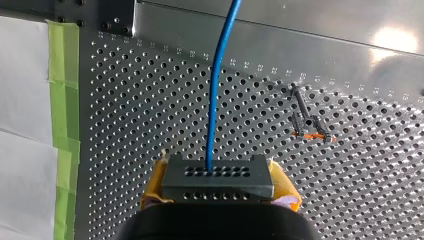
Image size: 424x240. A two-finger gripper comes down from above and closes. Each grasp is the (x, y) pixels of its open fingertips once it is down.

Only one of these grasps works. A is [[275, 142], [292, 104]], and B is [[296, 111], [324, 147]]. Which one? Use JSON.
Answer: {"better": "B", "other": "misses"}

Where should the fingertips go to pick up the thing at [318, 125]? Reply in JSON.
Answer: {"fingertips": [[288, 124], [333, 136]]}

